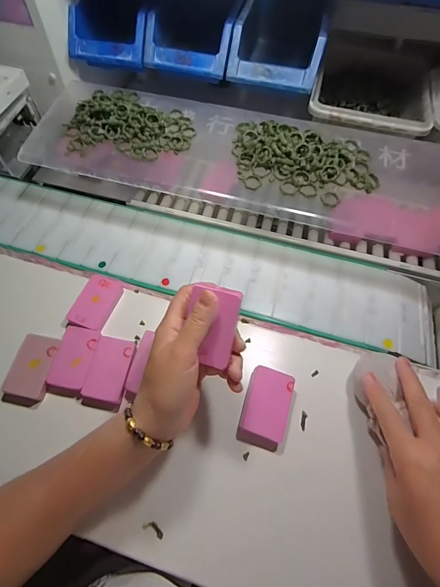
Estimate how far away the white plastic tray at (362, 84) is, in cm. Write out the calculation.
Edges: (310, 95), (433, 118)
Physical span ≈ 19.2 cm
Apparent span = √((433 − 310)² + (118 − 95)²) = 125 px
Focal length ≈ 330 px
Depth = focal length × physical span / apparent span = 330 × 19.2 / 125 = 50.7 cm
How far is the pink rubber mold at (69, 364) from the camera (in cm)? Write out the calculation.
Edges: (83, 328), (60, 394)
Physical span ≈ 8.4 cm
Apparent span = √((83 − 60)² + (394 − 328)²) = 70 px
Depth = focal length × physical span / apparent span = 330 × 8.4 / 70 = 39.6 cm
